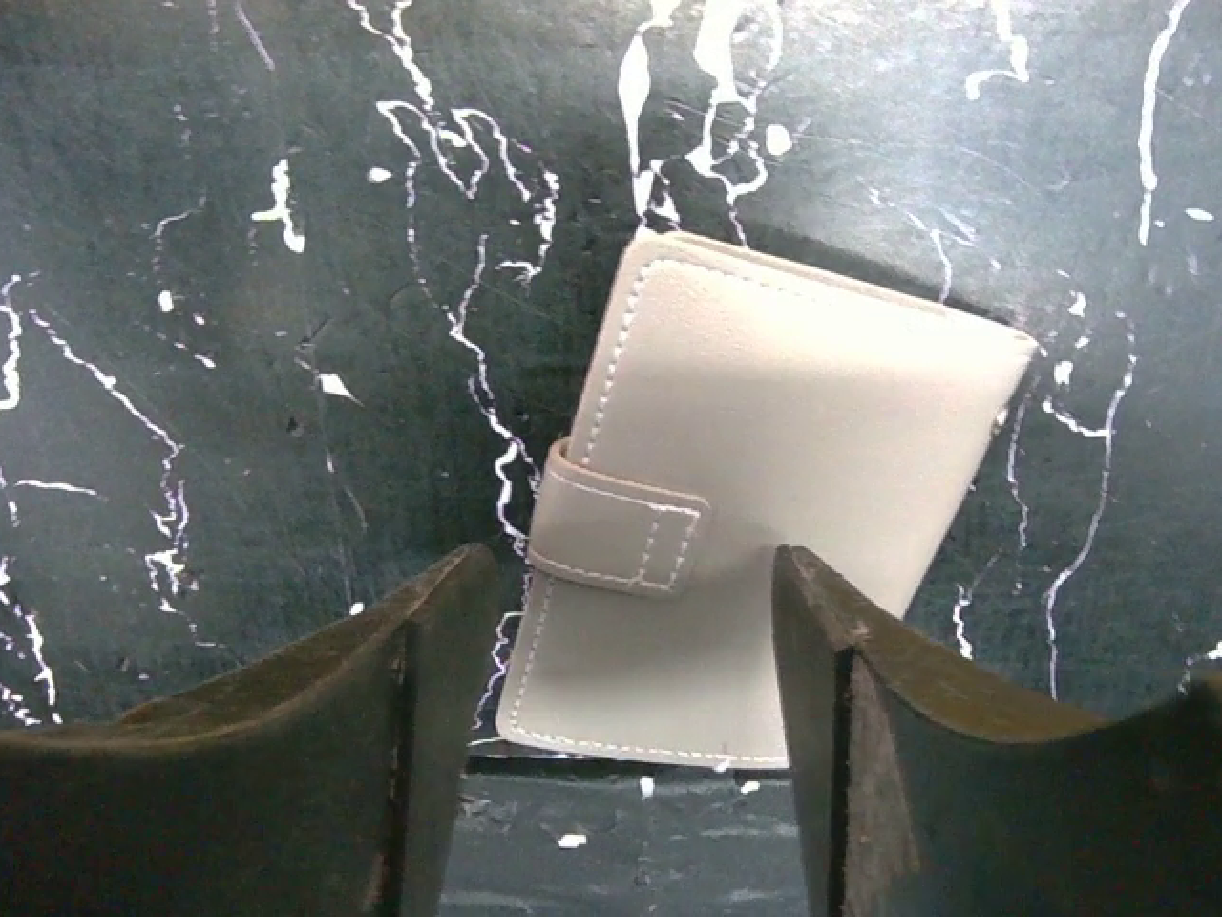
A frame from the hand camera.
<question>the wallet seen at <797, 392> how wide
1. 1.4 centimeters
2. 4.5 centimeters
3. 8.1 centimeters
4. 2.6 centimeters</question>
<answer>3</answer>
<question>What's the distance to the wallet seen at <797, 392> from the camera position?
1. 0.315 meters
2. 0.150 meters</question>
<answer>2</answer>
